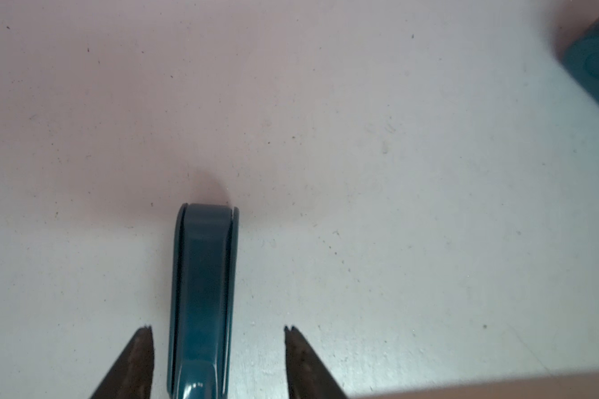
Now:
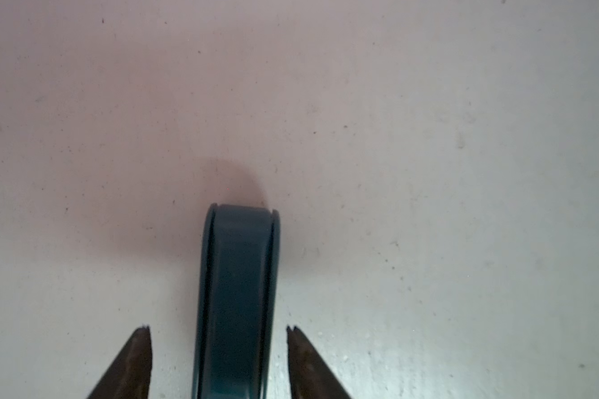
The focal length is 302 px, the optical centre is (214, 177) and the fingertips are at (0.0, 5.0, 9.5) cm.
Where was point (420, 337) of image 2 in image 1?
[360, 310]
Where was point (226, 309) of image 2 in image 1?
[195, 289]
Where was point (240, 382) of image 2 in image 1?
[208, 348]
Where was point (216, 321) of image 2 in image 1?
[187, 299]
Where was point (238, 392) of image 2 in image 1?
[206, 357]
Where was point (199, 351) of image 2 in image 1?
[174, 325]
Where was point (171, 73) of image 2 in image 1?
[148, 94]
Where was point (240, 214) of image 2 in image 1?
[206, 212]
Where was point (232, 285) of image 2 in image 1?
[199, 270]
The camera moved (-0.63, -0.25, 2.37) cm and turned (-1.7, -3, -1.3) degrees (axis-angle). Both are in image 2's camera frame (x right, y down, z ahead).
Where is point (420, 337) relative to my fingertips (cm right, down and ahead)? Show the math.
Same point in image 1: (360, 310)
Lens distortion: small
With the camera's turn undone = (360, 310) rotated by (1.7, 3, 1.3) degrees = (375, 306)
Shift in x = 375 - 420 = -45 px
Pixels from centre = 375 - 214 = 161 px
Depth = (focal length · move right - pixels from centre · move ahead) / shift = (302 · (-0.63) - 161 · 2.37) / (-45) = (-190.26 - 381.57) / (-45) = -571.83 / (-45) = 12.7 cm
Right of the camera ≈ 8.7 cm
Down from the camera ≈ 6.3 cm
From the fingertips = (right, down, depth) - fingertips = (8.7, 6.3, 12.7) - (0.0, 5.0, 9.5) = (8.7, 1.3, 3.2) cm
Between the fingers? no
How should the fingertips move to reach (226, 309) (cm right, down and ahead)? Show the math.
Same point in image 1: (195, 289)
Lens distortion: small
With the camera's turn undone = (195, 289) rotated by (1.7, 3, 1.3) degrees = (209, 278)
Shift in y = 278 - 309 = -31 px
Pixels from centre = 278 - 177 = 101 px
Depth = (focal length · move down - pixels from centre · move ahead) / shift = (302 · (-0.25) - 101 · 2.37) / (-31) = (-75.5 - 239.37) / (-31) = -314.87 / (-31) = 10.2 cm
Right of the camera ≈ 0.4 cm
Down from the camera ≈ 4.2 cm
From the fingertips = (right, down, depth) - fingertips = (0.4, 4.2, 10.2) - (0.0, 5.0, 9.5) = (0.4, -0.8, 0.7) cm
Between the fingers? maybe
